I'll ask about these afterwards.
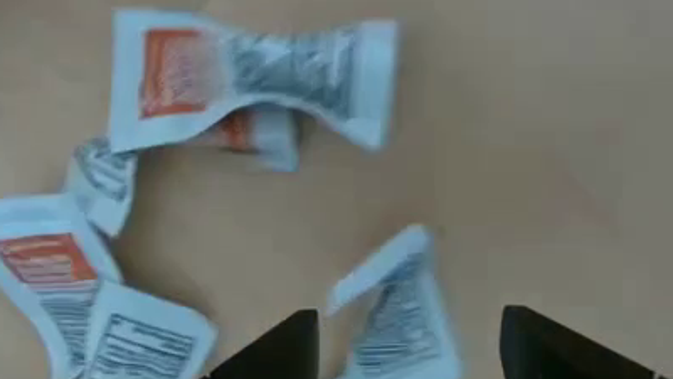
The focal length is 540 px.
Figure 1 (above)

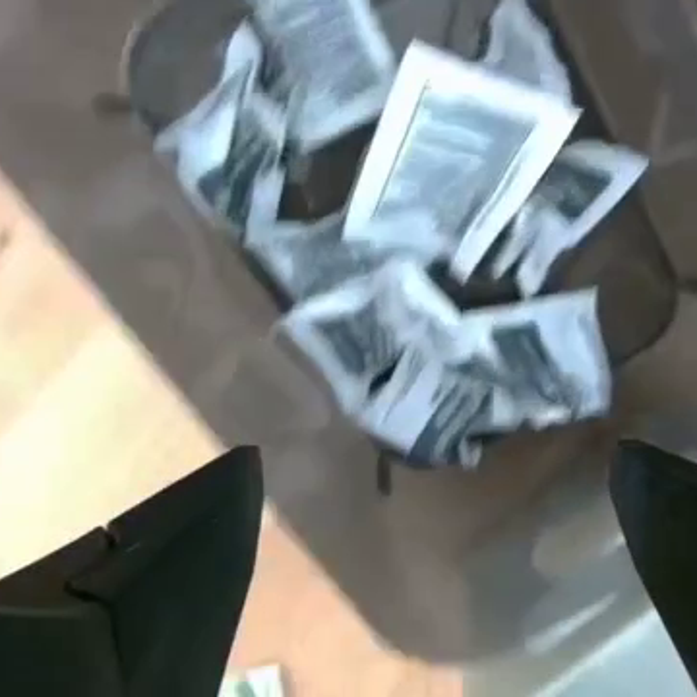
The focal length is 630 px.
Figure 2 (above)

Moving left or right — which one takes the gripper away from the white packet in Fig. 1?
right
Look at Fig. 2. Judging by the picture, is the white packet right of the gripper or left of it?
right
